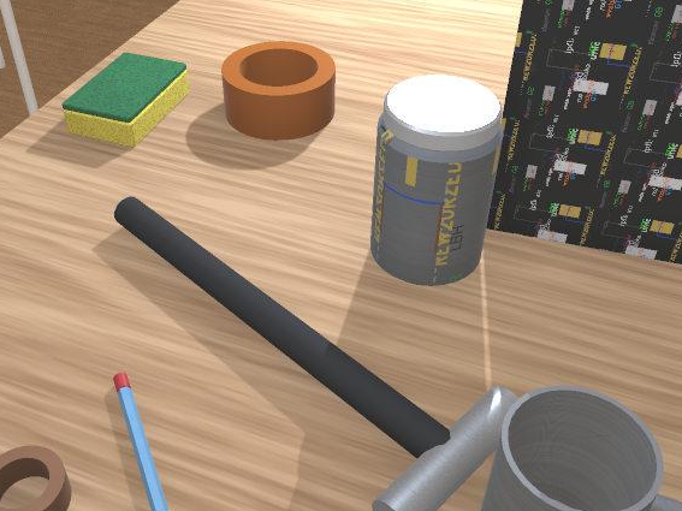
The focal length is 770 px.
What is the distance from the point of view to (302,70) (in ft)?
2.534

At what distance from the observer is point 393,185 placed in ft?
1.739

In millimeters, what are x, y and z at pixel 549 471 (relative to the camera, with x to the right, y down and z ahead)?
(114, 119, 433)

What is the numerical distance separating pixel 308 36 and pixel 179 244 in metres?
0.410

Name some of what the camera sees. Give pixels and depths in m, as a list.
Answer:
- pencil (144, 458): 0.455 m
- jar (434, 178): 0.510 m

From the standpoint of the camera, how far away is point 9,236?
24.19 inches

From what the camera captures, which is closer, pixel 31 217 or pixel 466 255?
pixel 466 255

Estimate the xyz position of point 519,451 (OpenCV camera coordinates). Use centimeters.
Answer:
(9.4, 10.3, 41.5)

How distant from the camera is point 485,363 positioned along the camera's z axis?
1.730 feet

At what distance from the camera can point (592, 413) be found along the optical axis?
39.3 centimetres

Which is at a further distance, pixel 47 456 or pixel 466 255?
pixel 466 255

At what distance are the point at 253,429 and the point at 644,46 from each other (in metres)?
0.350

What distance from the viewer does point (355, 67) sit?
2.743ft

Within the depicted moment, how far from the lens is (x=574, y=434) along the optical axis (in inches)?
16.07

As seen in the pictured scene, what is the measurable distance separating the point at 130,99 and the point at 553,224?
0.397 meters

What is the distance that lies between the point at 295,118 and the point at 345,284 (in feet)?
0.670

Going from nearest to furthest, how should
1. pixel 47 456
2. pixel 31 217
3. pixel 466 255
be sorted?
pixel 47 456
pixel 466 255
pixel 31 217

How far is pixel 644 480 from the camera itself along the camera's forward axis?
373 mm
